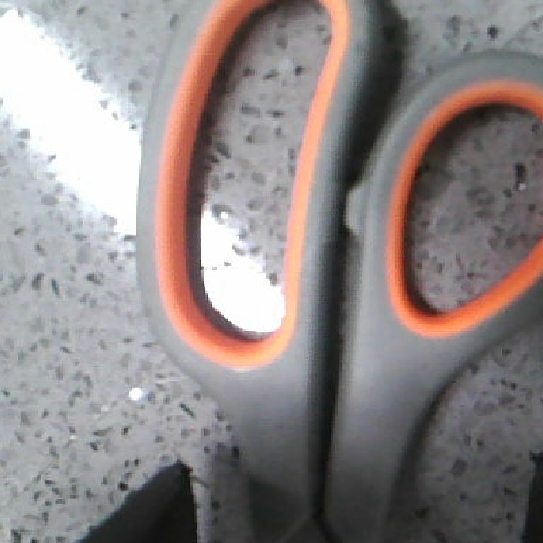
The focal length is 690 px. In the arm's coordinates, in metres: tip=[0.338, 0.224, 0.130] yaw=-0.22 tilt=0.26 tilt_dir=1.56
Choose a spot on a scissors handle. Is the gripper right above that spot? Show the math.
Scissors handle: pixel (404, 350)
Going straight down, the gripper lands at: (372, 498)
Offset right in the picture ≈ 0.006 m
Offset up in the picture ≈ 0.027 m
Picture right, in the arm's axes = (cos(yaw), sin(yaw)) = (cos(-0.22), sin(-0.22)) = (0.976, -0.218)
Picture up, in the arm's axes = (-sin(yaw), cos(yaw)) = (0.218, 0.976)
Move = offset right * picture right + offset up * picture up = 0.006 * (0.976, -0.218) + 0.027 * (0.218, 0.976) = (0.012, 0.025) m
New position = tip + move = (0.338, 0.224) + (0.012, 0.025) = (0.350, 0.249) m
Length of the move = sqrt(0.012^2 + 0.025^2) = 0.028 m
Lined up (within 0.02 m)? 0.028 >= 0.02, so no
